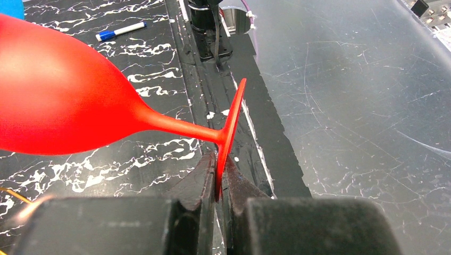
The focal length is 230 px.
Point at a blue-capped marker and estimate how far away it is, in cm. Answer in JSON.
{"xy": [105, 34], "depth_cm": 50.2}
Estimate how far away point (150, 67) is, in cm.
47.2
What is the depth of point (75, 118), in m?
0.122
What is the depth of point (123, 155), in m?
0.389
